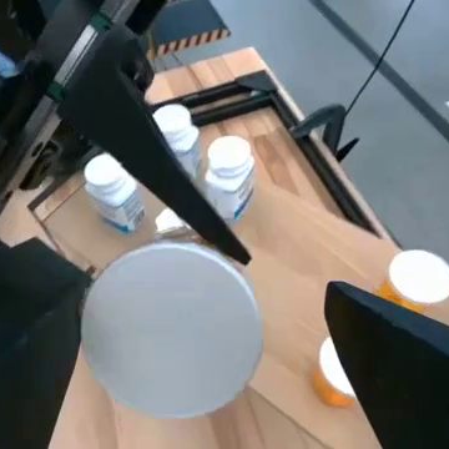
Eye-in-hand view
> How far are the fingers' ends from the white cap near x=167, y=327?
0.015 m.
